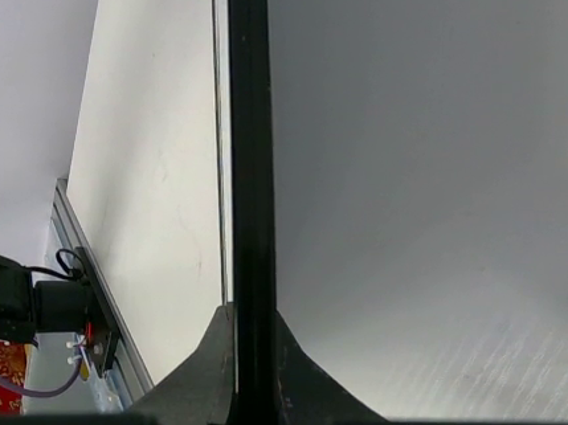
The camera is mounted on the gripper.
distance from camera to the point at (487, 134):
0.207 m
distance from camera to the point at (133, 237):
0.530 m
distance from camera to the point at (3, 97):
0.754 m
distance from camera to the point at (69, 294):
0.578 m
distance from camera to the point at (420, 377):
0.219 m
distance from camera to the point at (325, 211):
0.282 m
